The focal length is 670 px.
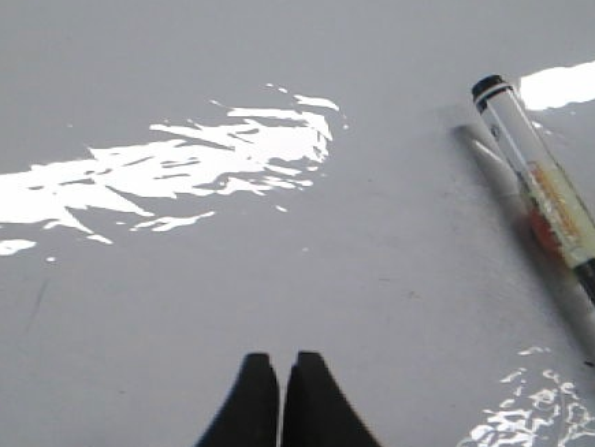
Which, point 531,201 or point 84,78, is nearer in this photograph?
point 84,78

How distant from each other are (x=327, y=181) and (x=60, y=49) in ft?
0.36

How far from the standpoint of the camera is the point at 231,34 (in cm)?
27.2

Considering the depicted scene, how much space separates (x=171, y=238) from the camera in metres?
0.23

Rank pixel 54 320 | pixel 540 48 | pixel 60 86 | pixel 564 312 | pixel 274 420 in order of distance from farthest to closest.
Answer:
pixel 540 48 > pixel 564 312 > pixel 60 86 > pixel 54 320 > pixel 274 420

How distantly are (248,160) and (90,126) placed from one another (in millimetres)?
57

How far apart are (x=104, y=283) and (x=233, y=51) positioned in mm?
110

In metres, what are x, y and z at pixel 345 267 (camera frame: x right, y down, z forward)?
(0.017, 0.016, 0.245)

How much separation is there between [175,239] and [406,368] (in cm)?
9.2

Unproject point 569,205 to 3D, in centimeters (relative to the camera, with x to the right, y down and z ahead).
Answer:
(10.4, -0.7, 26.1)

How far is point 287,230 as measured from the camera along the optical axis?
0.24 m

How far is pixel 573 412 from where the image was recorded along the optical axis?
0.25 meters

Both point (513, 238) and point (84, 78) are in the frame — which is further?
point (513, 238)

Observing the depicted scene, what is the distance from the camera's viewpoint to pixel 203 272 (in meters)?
0.23

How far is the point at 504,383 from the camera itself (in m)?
0.25

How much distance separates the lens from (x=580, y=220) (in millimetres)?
259

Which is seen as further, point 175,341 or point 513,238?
point 513,238

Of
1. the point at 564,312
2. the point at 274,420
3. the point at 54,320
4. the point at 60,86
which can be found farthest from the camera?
the point at 564,312

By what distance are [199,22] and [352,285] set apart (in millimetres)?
121

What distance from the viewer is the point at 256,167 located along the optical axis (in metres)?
0.25

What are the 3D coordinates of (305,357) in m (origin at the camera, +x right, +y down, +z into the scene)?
(0.001, 0.022, 0.109)

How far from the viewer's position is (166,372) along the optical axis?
0.686 ft
